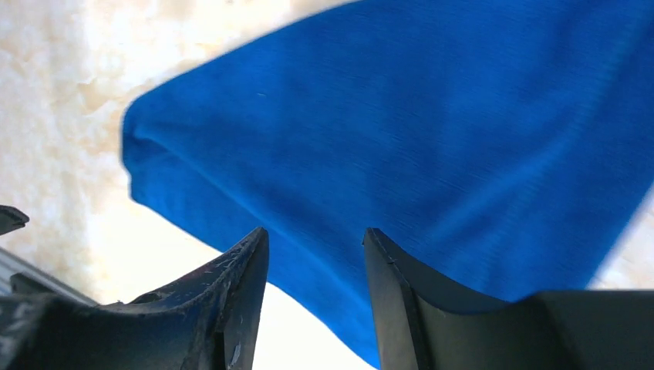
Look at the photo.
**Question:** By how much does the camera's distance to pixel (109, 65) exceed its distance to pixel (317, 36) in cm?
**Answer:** 8.0 cm

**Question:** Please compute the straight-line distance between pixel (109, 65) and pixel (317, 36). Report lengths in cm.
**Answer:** 20.3 cm

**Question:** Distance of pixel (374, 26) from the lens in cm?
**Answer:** 19.7 cm

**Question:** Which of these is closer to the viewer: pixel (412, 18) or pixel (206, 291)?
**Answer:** Pixel (206, 291)

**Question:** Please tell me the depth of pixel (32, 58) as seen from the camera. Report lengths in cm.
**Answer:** 33.0 cm

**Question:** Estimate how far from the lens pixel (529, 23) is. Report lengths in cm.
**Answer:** 16.8 cm

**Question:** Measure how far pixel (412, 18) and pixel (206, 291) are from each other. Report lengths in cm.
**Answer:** 18.1 cm

